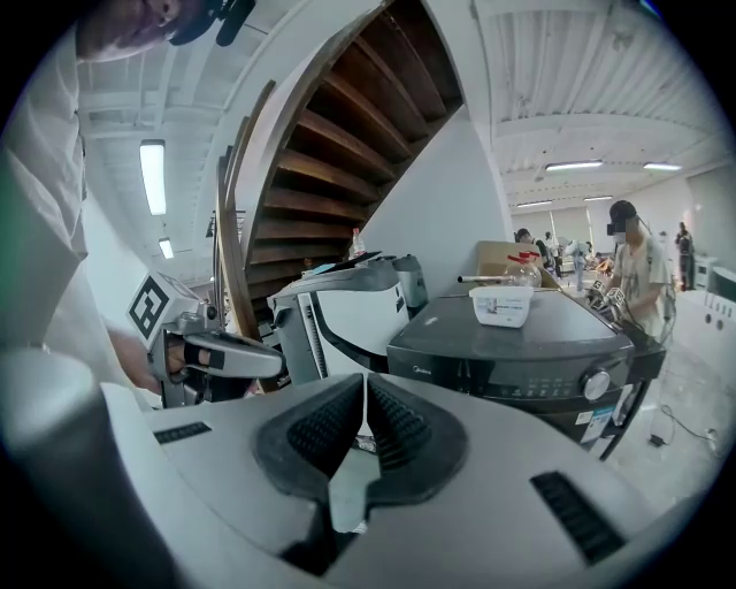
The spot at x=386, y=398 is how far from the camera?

~7.8 cm

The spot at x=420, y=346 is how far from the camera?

~40.7 cm

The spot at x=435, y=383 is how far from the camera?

~36.5 cm

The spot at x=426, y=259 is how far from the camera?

~169.5 cm

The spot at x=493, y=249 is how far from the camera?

~132.8 cm

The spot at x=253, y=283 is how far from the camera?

~151.5 cm

